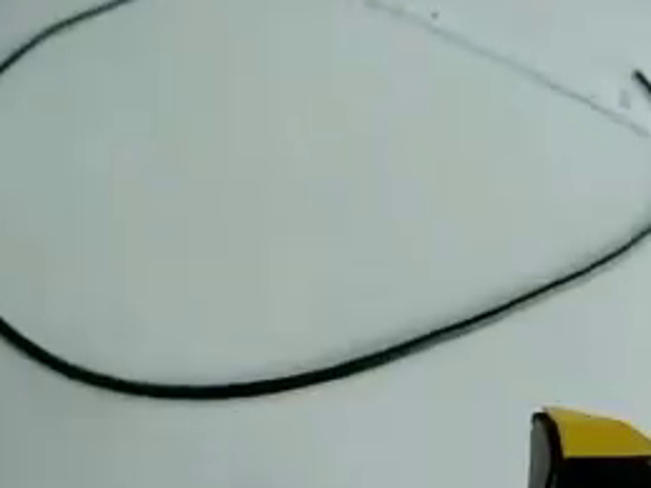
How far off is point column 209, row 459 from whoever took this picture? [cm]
About 19.5 centimetres
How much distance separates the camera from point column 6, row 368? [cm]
About 20.3 centimetres
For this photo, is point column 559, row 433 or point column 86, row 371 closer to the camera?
Point column 559, row 433
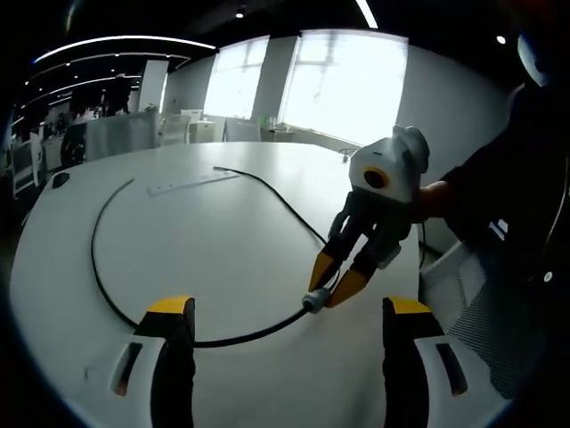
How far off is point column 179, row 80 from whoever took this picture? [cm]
About 423.7 centimetres
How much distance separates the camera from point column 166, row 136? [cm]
About 229.4 centimetres
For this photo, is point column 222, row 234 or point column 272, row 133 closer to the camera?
Point column 222, row 234
